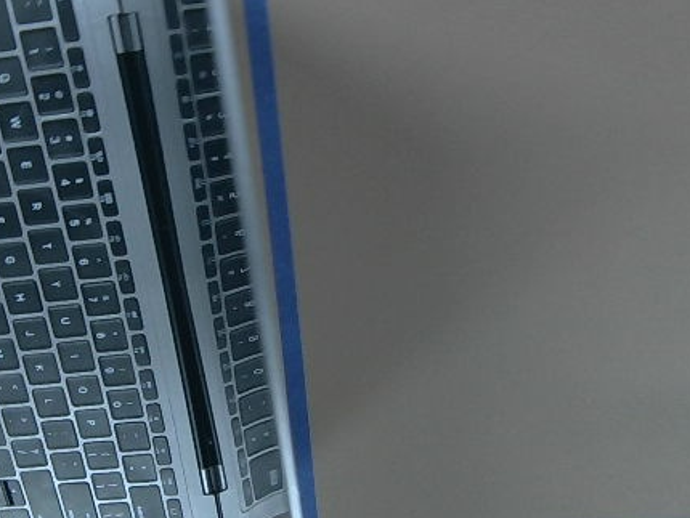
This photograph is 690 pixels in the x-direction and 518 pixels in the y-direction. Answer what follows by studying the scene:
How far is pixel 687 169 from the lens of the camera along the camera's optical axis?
0.322 meters

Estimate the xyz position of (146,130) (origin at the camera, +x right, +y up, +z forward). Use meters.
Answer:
(-0.085, 0.055, 0.316)

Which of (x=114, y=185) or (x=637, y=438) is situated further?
(x=637, y=438)

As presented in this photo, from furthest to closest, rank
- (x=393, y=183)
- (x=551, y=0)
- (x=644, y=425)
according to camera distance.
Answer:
(x=644, y=425) > (x=393, y=183) > (x=551, y=0)

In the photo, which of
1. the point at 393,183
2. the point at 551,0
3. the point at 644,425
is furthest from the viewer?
the point at 644,425

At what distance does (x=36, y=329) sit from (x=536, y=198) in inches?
9.43

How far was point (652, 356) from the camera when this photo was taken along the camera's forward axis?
351 mm

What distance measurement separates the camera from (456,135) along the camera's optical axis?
31.9 centimetres

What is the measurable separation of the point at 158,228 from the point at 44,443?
13.8 centimetres

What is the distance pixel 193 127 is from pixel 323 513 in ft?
0.688

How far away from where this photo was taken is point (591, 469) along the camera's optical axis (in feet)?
1.222

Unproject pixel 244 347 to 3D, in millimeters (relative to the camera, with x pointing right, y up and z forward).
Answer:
(-48, -42, 354)

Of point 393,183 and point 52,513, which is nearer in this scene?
point 393,183

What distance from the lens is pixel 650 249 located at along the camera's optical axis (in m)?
0.334

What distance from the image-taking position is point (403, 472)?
0.377 meters

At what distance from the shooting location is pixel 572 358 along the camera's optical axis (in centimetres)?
35.3

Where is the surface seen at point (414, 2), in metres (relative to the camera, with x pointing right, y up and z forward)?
(0.027, 0.101, 0.303)

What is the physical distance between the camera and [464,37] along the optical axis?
0.306 m

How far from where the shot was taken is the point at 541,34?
305 mm

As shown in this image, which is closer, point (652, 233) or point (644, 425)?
point (652, 233)

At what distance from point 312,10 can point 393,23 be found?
0.109 feet

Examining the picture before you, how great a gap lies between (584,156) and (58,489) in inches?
12.15

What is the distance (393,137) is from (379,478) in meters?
0.174
